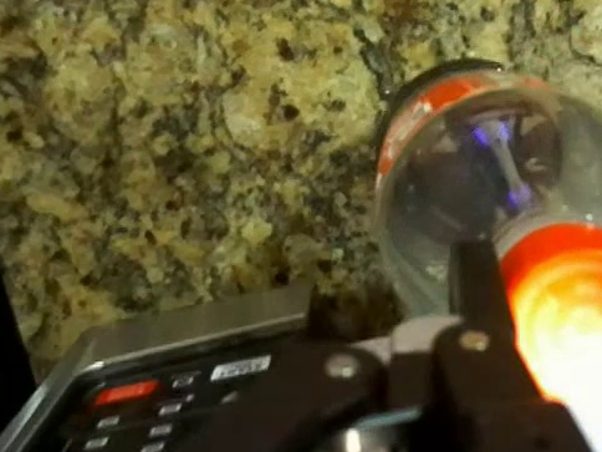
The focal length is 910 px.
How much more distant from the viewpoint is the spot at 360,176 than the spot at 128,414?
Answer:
97 mm behind.
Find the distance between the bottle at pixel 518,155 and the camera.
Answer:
216 mm, roughly.
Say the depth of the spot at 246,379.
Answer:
Maybe 305 mm.
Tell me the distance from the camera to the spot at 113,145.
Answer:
I'd estimate 402 mm.
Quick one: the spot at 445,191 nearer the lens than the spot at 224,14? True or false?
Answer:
True
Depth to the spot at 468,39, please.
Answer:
The camera is 380 mm from the spot at 468,39.
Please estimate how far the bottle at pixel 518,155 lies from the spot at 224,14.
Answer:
Looks like 201 mm.
